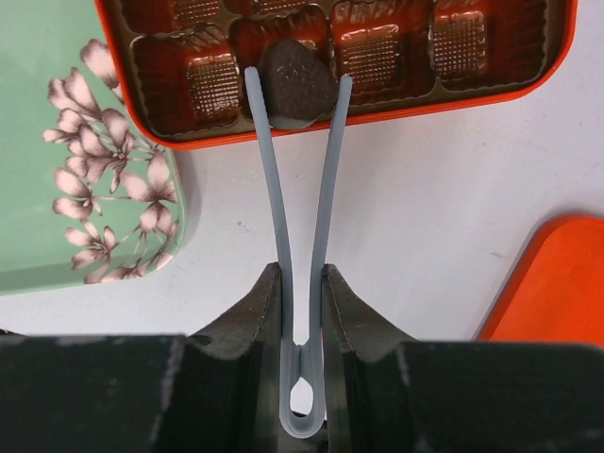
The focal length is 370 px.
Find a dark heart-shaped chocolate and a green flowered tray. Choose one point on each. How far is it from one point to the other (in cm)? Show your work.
Dark heart-shaped chocolate: pixel (298, 84), depth: about 13.2 cm
Green flowered tray: pixel (92, 211), depth: about 23.3 cm
Gap in the image plane: about 13.9 cm
Depth gap = 23.3 - 13.2 = 10.1 cm
Straight-line distance = sqrt(gap in the image plane^2 + depth gap^2) = sqrt(13.9^2 + 10.1^2) = 17.2 cm
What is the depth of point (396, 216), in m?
0.225
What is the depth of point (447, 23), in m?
0.185
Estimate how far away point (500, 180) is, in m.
0.214
